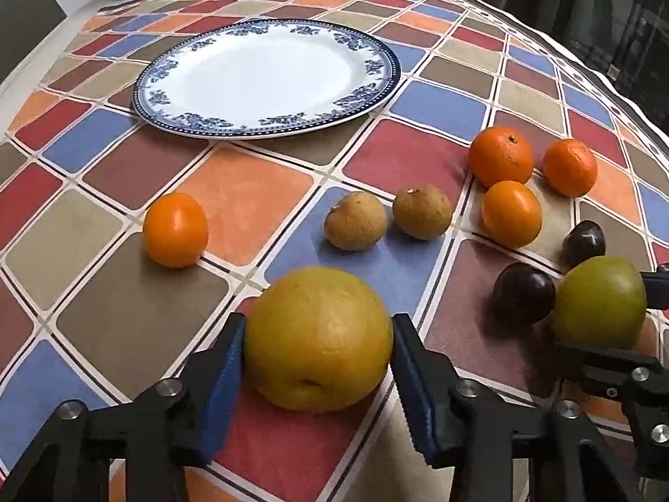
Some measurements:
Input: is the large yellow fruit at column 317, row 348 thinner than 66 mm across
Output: yep
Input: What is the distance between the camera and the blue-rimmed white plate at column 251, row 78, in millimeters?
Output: 260
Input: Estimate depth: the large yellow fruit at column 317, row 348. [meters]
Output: 0.092
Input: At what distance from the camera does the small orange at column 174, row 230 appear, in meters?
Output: 0.139
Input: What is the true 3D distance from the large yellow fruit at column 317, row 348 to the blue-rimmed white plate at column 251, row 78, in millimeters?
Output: 236
